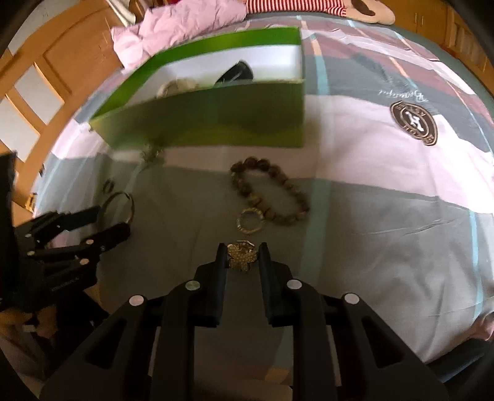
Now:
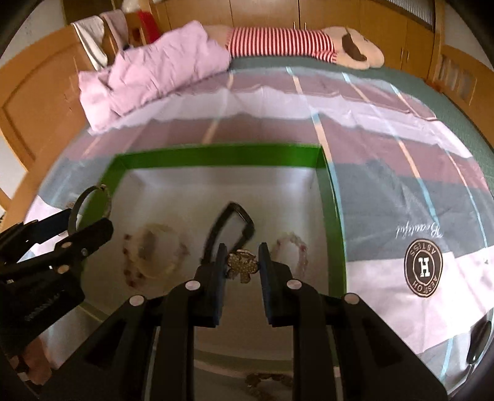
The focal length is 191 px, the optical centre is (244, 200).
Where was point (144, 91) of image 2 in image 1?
[172, 35]
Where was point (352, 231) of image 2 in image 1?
[334, 83]
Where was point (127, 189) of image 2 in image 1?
[159, 78]
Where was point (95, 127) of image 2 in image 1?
[128, 66]
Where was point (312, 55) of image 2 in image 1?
[324, 10]
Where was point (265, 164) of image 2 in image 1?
[262, 43]
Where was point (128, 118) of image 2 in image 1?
hidden
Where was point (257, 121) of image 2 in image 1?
hidden
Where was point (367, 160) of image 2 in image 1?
[352, 56]
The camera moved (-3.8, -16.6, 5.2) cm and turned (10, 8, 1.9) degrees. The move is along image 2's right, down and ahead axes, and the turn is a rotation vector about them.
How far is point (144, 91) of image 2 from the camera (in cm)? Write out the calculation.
In image 1: (172, 35)
Lens distortion: too large to triangulate
Depth by eye ≈ 44.6 cm
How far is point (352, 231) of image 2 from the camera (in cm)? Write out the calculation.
In image 1: (334, 83)
Lens distortion: too large to triangulate
Depth by eye ≈ 19.9 cm
